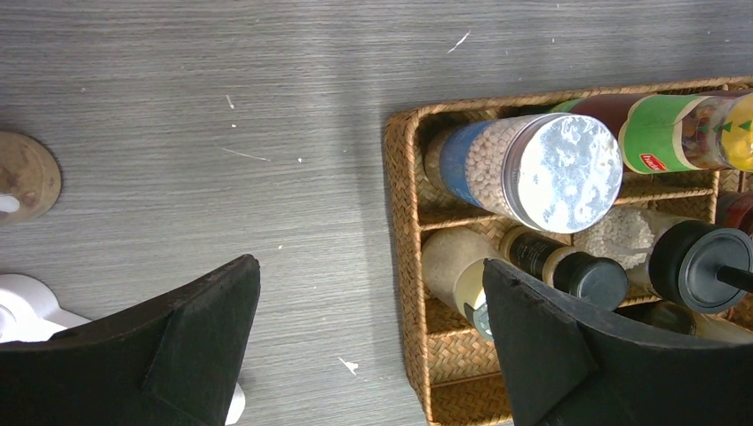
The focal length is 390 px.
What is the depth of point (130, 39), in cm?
27.2
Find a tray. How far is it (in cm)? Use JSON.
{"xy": [455, 381], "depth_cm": 36.2}
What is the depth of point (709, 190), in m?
0.300
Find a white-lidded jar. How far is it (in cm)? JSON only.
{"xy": [532, 166], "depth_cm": 17.5}
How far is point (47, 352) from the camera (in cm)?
5.3
